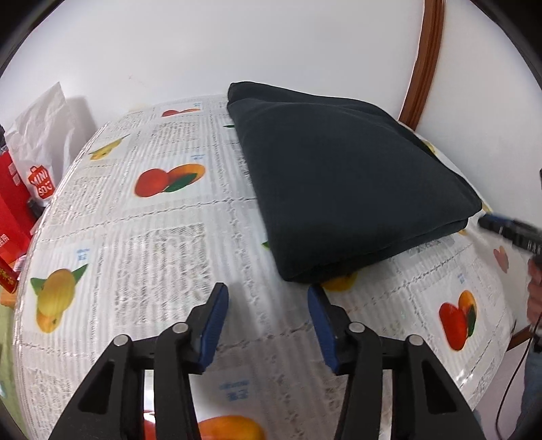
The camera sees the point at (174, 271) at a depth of 13.3 cm.
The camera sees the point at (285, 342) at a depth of 11.1 cm.
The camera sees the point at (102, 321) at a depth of 10.0 cm.
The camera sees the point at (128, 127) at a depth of 28.5 cm.
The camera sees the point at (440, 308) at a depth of 12.6 cm.
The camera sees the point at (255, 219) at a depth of 17.0 cm.
